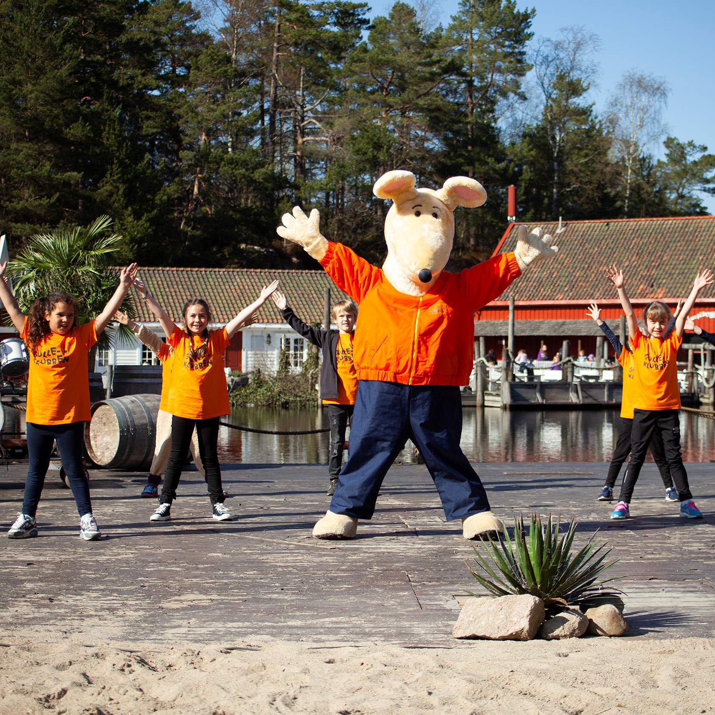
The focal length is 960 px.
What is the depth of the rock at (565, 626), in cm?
440.6
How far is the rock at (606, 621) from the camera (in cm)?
443.0
